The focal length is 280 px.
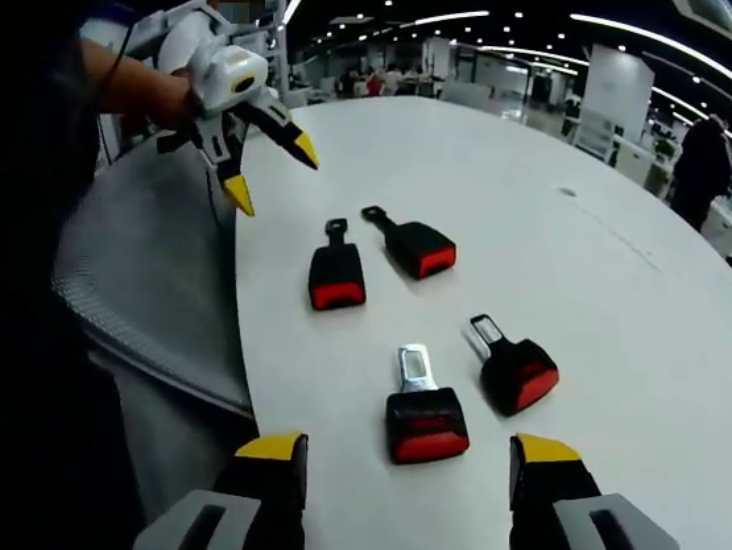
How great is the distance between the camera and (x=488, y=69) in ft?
12.728

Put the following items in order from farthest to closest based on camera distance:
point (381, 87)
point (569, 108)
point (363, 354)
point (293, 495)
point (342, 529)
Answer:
point (381, 87)
point (569, 108)
point (363, 354)
point (342, 529)
point (293, 495)

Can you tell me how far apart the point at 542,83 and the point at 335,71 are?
12.354 ft

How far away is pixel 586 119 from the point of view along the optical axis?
6.961 ft

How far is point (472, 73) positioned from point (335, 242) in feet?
19.093

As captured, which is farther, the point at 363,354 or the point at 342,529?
the point at 363,354

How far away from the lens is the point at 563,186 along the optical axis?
0.495m

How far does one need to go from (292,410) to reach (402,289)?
0.155 meters

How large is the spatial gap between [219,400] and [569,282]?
0.380 metres

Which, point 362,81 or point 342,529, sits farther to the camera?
point 362,81

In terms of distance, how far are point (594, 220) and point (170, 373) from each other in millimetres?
630

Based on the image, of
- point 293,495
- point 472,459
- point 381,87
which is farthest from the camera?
point 381,87

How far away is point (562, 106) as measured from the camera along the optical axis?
10.206 feet

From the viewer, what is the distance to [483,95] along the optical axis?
1.371 metres

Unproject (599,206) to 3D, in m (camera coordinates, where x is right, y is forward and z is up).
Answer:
(0.493, 0.437, 0.165)

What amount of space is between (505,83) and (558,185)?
5149mm

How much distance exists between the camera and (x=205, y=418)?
0.172 metres

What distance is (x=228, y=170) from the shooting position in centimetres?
26.1

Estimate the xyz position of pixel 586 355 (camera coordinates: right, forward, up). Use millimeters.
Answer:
(209, 199, -73)

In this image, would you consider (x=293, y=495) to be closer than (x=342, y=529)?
Yes

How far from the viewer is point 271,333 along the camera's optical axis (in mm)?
246

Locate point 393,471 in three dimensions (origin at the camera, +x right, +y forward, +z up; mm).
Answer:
(15, 153, -130)

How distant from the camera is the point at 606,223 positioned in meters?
0.385
